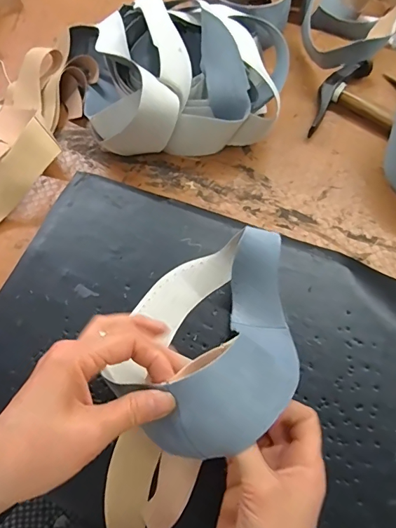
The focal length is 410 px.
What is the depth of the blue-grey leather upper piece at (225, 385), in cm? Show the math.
Edges: (238, 232), (237, 455)
Actual span ~ 18.1 cm
Apparent span = sqrt((238 - 237)**2 + (455 - 232)**2) = 223 px
Distance = focal length * actual span / apparent span = 410 * 18.1 / 223 = 33.3 cm
